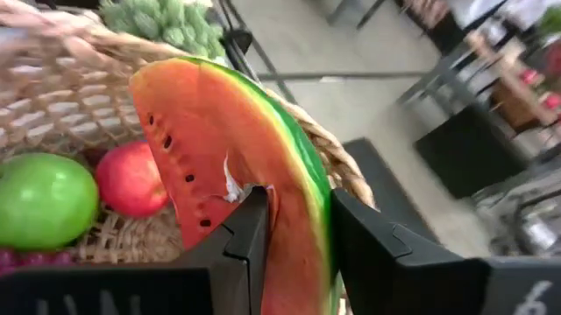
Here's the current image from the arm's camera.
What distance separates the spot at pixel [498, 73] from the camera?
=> Depth: 209 cm.
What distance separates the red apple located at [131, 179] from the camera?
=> Depth: 26 cm.
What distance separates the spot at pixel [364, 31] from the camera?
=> Depth: 376 cm.
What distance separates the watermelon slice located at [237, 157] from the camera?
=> Depth: 10 cm.
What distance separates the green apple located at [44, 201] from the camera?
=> Depth: 21 cm.
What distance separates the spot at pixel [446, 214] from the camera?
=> Depth: 227 cm.
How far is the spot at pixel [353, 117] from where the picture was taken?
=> It's roughly 246 cm from the lens.
